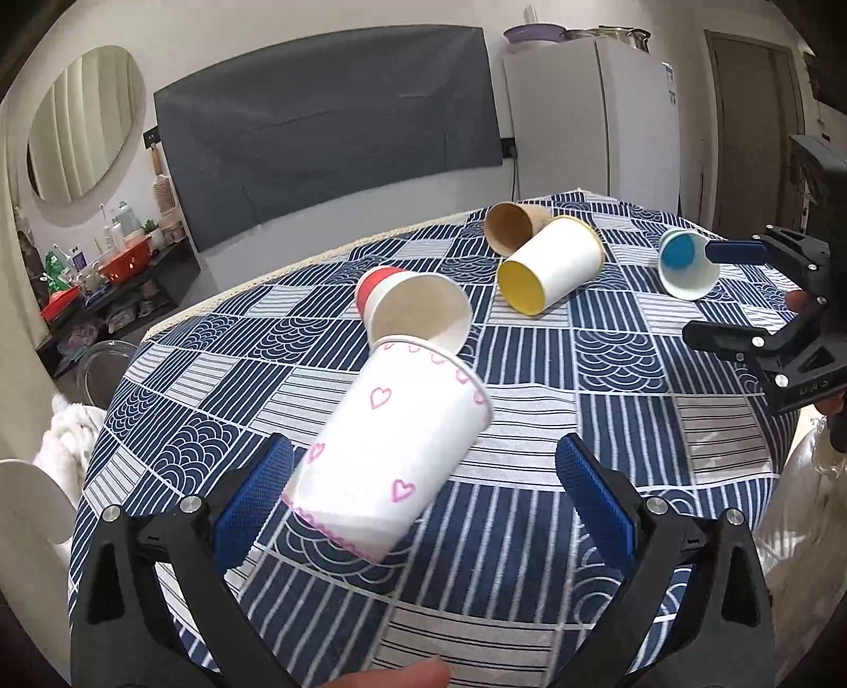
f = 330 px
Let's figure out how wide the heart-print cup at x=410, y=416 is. 5.7 centimeters
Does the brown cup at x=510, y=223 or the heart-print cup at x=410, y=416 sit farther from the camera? the brown cup
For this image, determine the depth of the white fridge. 70.0 centimeters
